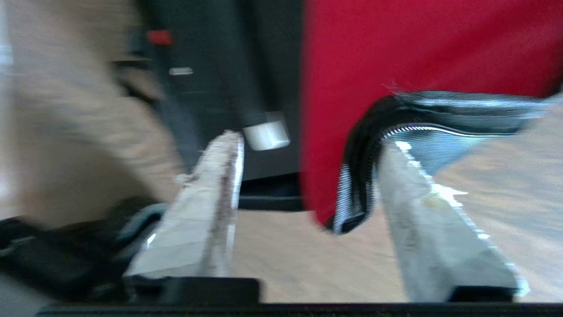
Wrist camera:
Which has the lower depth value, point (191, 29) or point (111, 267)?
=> Point (191, 29).
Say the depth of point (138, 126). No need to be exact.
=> 20 inches.
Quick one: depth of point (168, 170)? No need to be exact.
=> 21 inches.
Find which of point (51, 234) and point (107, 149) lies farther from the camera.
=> Point (107, 149).
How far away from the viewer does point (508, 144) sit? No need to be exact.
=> 14 inches.
